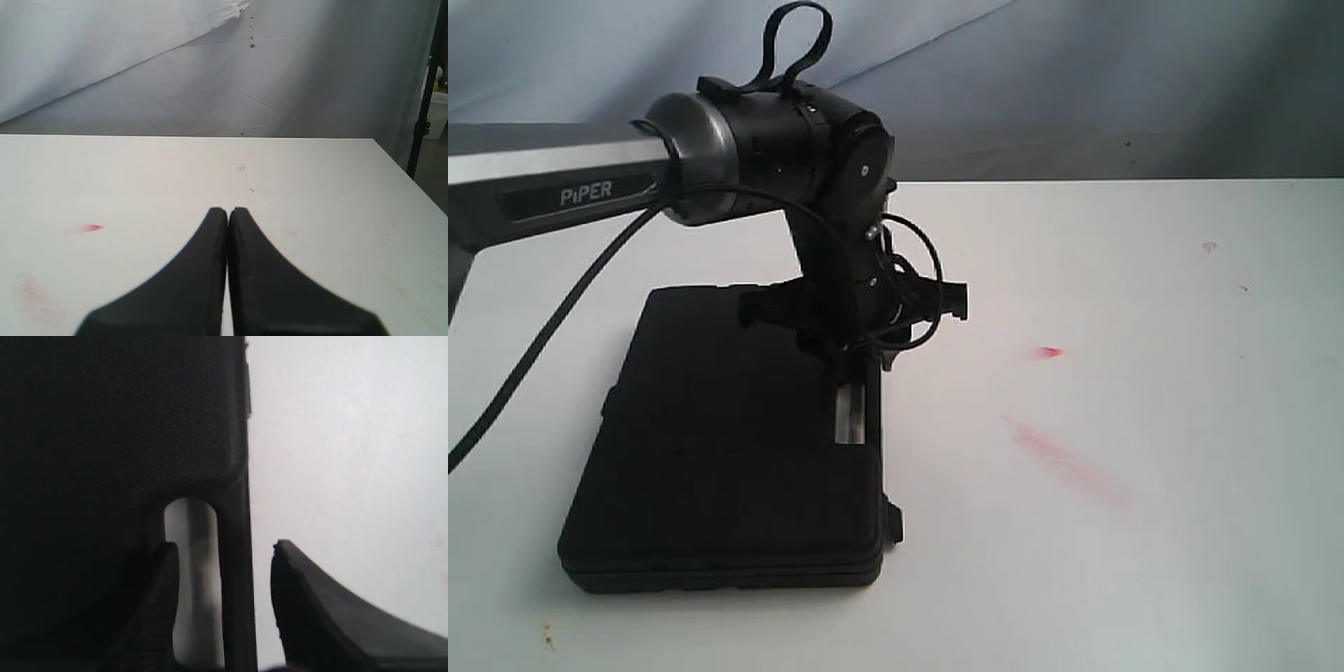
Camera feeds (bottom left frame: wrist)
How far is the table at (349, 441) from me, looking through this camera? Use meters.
0.175 meters
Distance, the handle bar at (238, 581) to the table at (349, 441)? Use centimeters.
9.5 centimeters
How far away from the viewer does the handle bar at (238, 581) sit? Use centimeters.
12.7 centimeters
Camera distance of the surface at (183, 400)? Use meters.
0.113 meters
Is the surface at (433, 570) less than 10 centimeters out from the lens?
no
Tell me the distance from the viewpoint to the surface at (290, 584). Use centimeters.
9.7 centimeters
